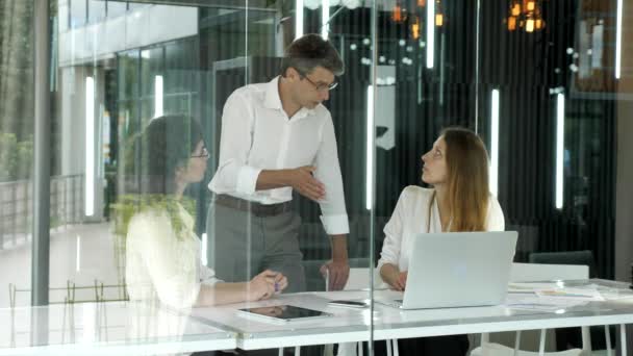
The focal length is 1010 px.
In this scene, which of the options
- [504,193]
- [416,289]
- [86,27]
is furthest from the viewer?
[504,193]

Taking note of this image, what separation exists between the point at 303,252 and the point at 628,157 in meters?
1.91

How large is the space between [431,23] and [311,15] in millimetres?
964

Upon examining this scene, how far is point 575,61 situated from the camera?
419 cm

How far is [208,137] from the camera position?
9.04 feet

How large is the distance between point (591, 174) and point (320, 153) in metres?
1.64

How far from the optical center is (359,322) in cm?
306

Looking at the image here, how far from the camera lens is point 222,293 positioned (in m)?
2.80

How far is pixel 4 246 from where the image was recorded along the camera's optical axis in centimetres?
258

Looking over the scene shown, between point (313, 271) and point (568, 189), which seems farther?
point (568, 189)

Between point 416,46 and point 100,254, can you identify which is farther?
point 416,46

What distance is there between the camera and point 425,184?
3754 mm

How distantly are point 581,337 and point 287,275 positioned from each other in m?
1.37

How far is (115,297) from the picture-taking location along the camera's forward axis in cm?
267

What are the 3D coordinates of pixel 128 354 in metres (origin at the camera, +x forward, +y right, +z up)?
(2.71, -0.51, -0.48)

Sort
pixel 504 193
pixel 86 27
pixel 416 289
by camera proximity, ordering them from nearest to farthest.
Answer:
pixel 86 27 → pixel 416 289 → pixel 504 193

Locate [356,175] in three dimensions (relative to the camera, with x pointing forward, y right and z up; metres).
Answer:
(3.07, 0.12, 0.01)

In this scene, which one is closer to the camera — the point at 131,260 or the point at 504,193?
the point at 131,260

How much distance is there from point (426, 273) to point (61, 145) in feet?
4.00

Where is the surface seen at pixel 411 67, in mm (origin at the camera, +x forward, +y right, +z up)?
(3699, 350, 407)

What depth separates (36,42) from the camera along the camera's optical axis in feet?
8.47

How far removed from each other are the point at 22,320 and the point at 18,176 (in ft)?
1.21

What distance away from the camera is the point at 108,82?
263 centimetres
